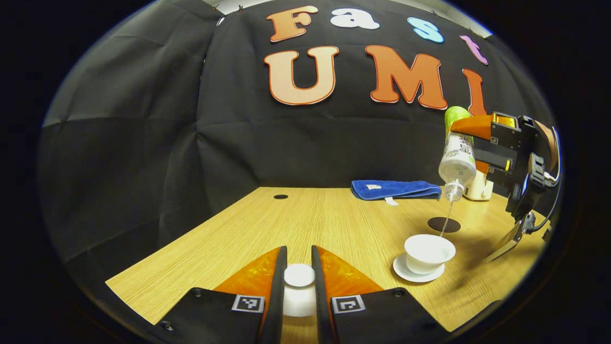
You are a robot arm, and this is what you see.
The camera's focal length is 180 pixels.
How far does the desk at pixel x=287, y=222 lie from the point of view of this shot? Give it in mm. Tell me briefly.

Approximately 432 mm.

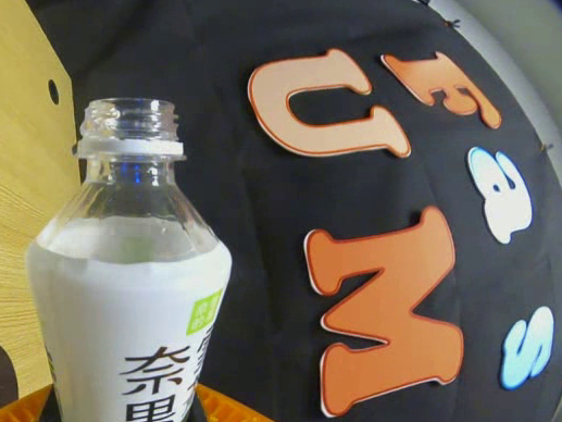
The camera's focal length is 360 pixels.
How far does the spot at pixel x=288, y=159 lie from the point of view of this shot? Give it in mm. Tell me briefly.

Approximately 600 mm.

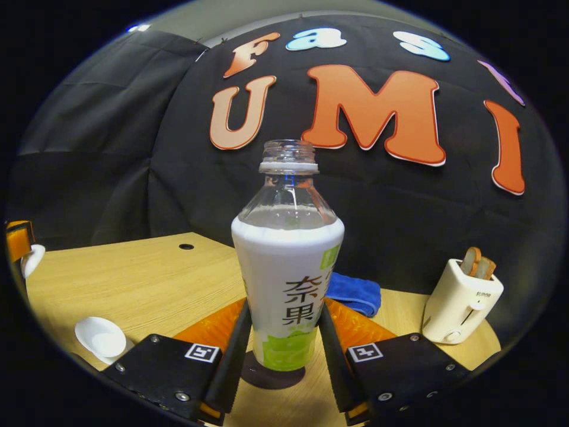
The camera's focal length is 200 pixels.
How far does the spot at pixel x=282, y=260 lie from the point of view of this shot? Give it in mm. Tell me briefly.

Approximately 77 mm.

